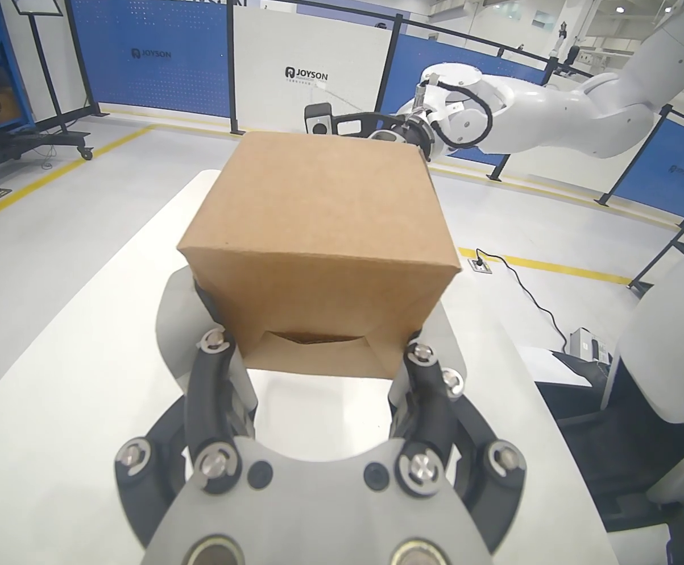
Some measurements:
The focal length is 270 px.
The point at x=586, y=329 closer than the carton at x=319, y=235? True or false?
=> false
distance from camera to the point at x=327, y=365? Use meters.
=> 0.119 m
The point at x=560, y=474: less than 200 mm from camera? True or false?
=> false
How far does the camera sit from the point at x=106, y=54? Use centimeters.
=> 225.3 cm
